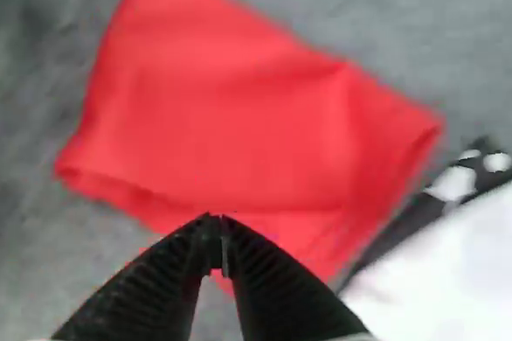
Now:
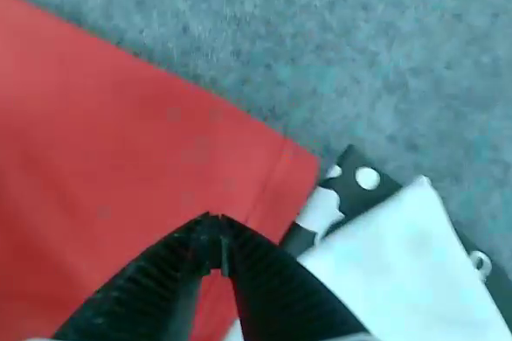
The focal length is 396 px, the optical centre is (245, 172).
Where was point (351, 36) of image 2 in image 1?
[499, 41]
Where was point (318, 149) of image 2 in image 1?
[457, 133]
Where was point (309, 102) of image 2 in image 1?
[456, 94]
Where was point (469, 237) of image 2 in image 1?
out of view
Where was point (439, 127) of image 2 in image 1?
out of view
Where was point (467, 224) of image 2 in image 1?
out of view
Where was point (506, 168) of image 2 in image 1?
out of view
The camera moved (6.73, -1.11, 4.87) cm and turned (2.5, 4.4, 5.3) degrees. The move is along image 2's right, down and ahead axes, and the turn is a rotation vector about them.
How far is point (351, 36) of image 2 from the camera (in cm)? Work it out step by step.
In image 1: (499, 41)
Lens distortion: small
Without the rotation = (499, 41) rotated by (-2.5, -4.4, -5.3) degrees = (443, 45)
Shift in x = 443 − 351 = 92 px
Pixels from centre = 443 − 245 = 198 px
Depth = (focal length × move right − pixels from centre × move ahead) ÷ shift = (396 × 6.73 − 198 × 4.87) ÷ 92 = (2665.08 − 964.26) ÷ 92 = 1700.82 ÷ 92 = 18.5 cm
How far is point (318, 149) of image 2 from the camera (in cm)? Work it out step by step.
In image 1: (457, 133)
Lens distortion: small
Without the rotation = (457, 133) rotated by (-2.5, -4.4, -5.3) degrees = (415, 134)
Shift in x = 415 − 318 = 97 px
Pixels from centre = 415 − 245 = 170 px
Depth = (focal length × move right − pixels from centre × move ahead) ÷ shift = (396 × 6.73 − 170 × 4.87) ÷ 97 = (2665.08 − 827.9) ÷ 97 = 1837.18 ÷ 97 = 18.9 cm
